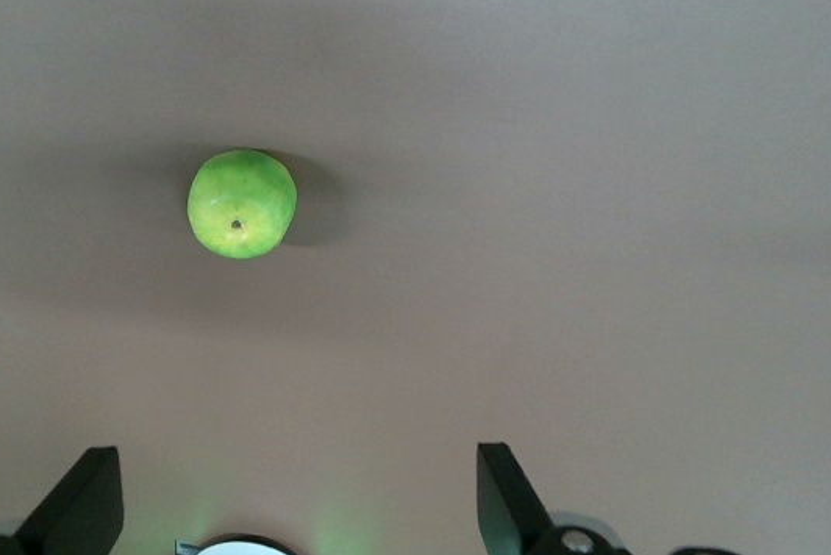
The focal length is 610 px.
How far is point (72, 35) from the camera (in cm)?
44.8
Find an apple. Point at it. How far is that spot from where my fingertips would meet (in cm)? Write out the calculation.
Where the fingertips would meet: pixel (299, 455), depth ≈ 16.4 cm
Apple: pixel (244, 194), depth ≈ 42.3 cm
Ahead = object depth - fingertip depth = 42.3 - 16.4 = 25.9 cm
Right of the fingertips ≈ -5.6 cm
Down from the fingertips ≈ -8.8 cm
Straight-line distance = sqrt(ahead^2 + right^2 + down^2) = sqrt(25.9^2 + (-5.6)^2 + (-8.8)^2) = 27.9 cm
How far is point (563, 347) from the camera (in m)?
0.52
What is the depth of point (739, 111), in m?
0.42
